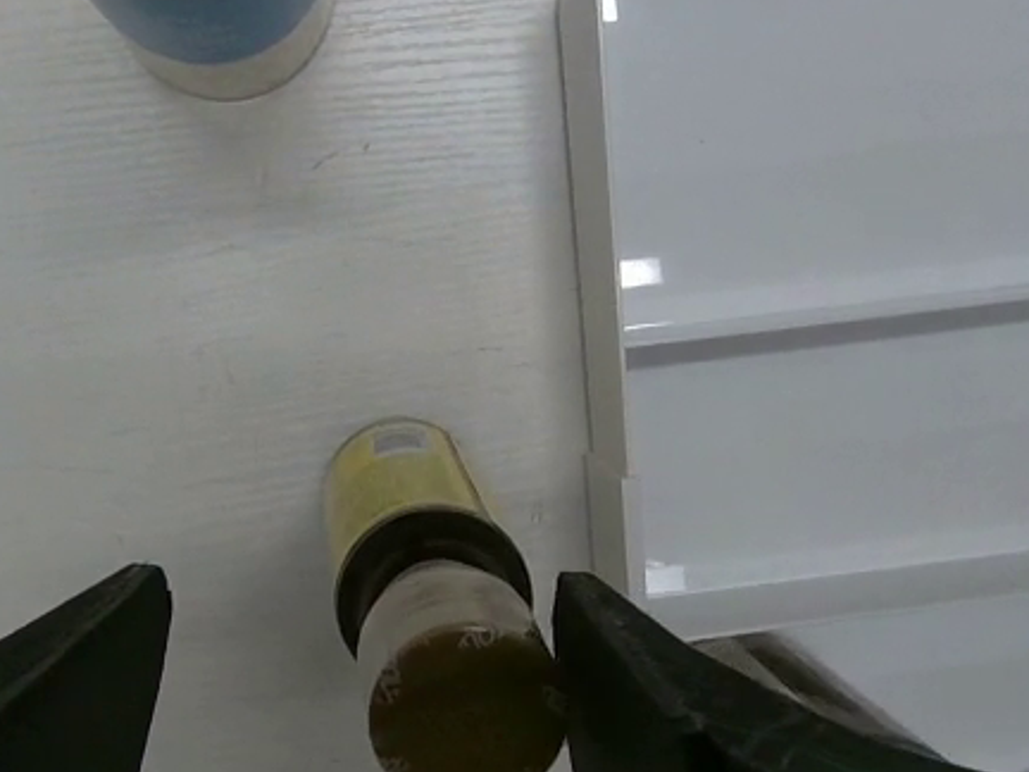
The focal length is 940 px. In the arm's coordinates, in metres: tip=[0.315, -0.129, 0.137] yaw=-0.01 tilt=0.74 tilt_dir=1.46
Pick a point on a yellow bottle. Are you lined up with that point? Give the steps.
Yellow bottle: at (408, 501)
Going straight down, the gripper lands at: (355, 590)
Gap right in the picture ≈ 0.012 m
Gap up in the picture ≈ 0.009 m
Picture right, in the arm's axes = (cos(yaw), sin(yaw)) = (cos(-0.01), sin(-0.01)) = (1.000, -0.010)
Picture up, in the arm's axes = (-sin(yaw), cos(yaw)) = (0.010, 1.000)
Move = gap right × picture right + gap up × picture up = 0.012 × (1.000, -0.010) + 0.009 × (0.010, 1.000) = (0.012, 0.009) m
Goal = tip + move = (0.315, -0.129) + (0.012, 0.009) = (0.327, -0.120) m
Distance to move = √(0.012² + 0.009²) = 0.015 m
Lined up (within 0.02 m)? 0.015 < 0.02, so yes
